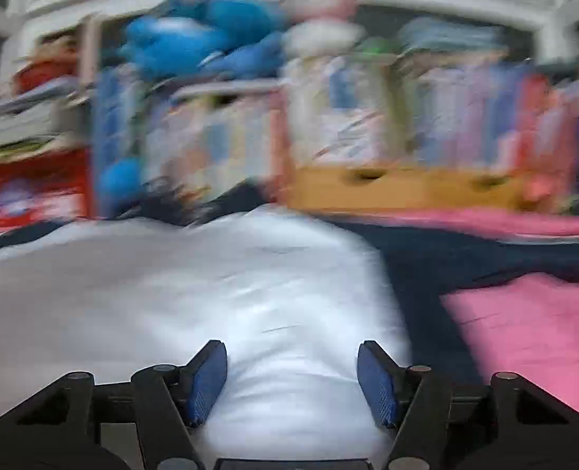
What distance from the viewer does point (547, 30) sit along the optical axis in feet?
2.40

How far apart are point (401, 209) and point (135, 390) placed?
24.44 inches

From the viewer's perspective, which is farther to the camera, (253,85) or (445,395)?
(253,85)

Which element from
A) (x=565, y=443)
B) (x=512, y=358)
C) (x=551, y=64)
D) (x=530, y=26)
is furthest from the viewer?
(x=530, y=26)

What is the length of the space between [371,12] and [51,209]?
0.77 metres

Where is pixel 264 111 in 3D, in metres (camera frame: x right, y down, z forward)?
(-0.045, -0.222, 0.687)

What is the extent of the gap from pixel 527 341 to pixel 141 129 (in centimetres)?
67.9

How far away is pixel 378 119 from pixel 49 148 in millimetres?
603

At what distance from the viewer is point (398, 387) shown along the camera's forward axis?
97mm

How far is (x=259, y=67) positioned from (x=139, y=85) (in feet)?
0.74

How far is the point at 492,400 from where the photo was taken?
2.91 inches

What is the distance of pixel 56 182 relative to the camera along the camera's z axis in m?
0.64

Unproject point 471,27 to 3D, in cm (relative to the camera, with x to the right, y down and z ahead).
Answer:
(42.0, -49.2, 76.1)

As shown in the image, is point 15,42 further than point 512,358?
Yes

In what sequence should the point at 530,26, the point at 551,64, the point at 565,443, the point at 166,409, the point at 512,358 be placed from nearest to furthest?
the point at 565,443 → the point at 166,409 → the point at 512,358 → the point at 551,64 → the point at 530,26

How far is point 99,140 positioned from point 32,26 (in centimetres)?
58.3

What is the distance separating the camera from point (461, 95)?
64.3cm

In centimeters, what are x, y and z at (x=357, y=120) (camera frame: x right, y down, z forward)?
(12.1, -20.7, 68.4)

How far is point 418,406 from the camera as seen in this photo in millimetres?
75

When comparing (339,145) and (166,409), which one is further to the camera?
(339,145)

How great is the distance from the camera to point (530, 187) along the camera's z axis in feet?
2.05

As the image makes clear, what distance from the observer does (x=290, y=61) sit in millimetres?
678

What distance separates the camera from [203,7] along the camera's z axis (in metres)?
0.65
